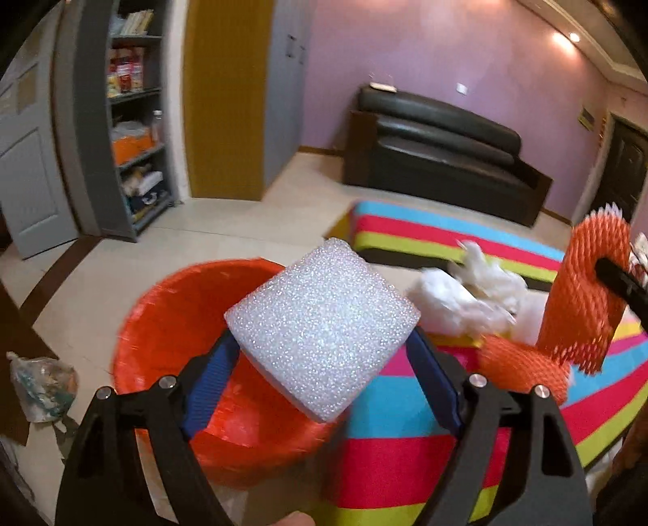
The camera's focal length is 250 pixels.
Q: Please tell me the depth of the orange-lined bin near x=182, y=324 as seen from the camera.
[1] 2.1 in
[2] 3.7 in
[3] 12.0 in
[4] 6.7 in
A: [3]
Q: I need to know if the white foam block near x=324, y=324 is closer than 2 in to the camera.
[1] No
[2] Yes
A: [1]
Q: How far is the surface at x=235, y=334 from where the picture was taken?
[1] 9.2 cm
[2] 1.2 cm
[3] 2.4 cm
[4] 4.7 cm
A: [1]
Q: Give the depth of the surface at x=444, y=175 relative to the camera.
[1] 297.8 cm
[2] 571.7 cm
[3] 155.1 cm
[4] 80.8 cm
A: [3]
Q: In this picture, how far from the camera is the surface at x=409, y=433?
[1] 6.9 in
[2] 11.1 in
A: [1]
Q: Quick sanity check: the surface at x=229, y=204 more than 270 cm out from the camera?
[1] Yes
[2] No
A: [2]
